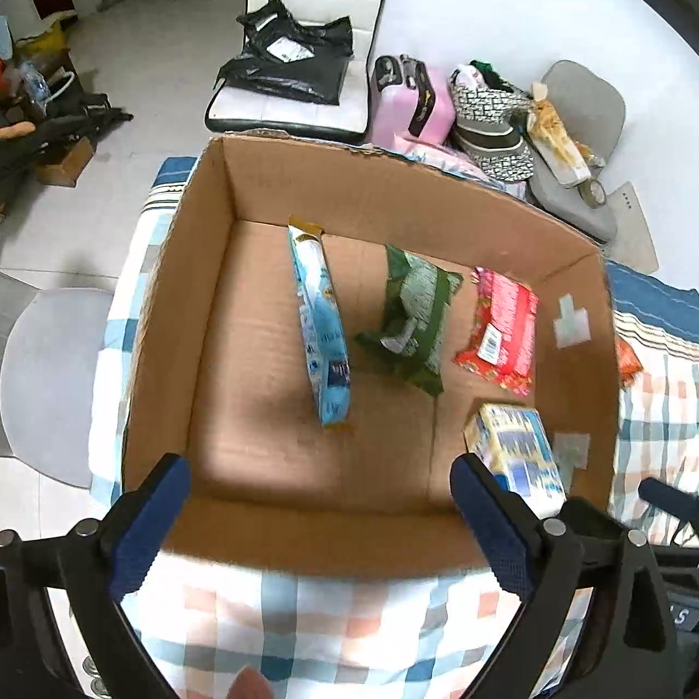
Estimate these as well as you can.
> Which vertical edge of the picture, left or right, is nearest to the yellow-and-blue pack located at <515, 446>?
Right
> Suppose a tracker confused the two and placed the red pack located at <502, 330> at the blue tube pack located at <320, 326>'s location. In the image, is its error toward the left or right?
Left
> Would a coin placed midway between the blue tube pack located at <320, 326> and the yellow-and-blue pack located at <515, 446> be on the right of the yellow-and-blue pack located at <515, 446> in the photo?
No
